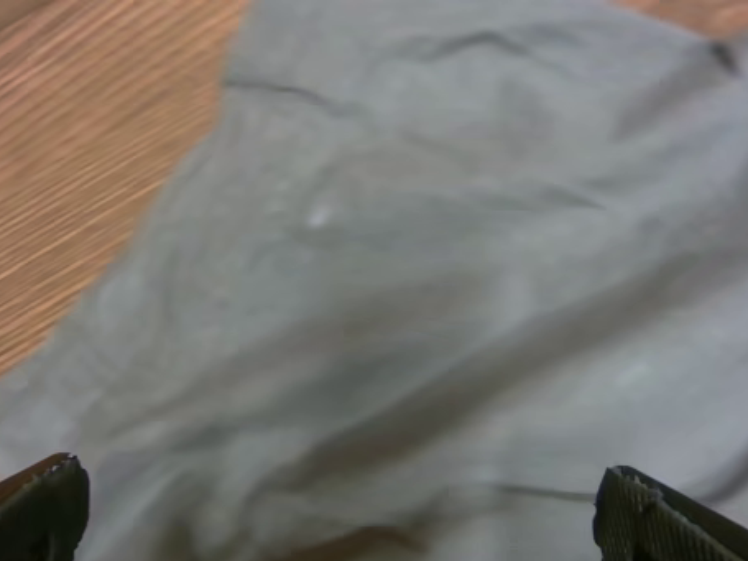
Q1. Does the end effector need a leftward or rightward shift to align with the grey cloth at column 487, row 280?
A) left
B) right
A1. B) right

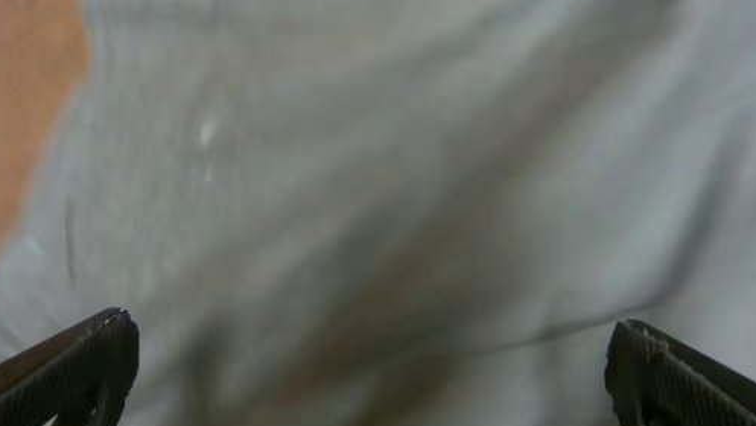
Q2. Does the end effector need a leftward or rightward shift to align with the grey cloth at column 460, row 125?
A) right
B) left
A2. A) right

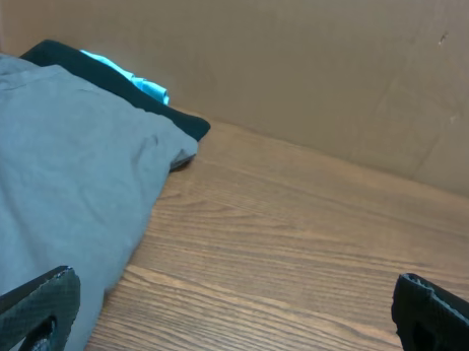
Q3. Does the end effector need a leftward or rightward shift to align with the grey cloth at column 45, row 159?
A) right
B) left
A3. B) left

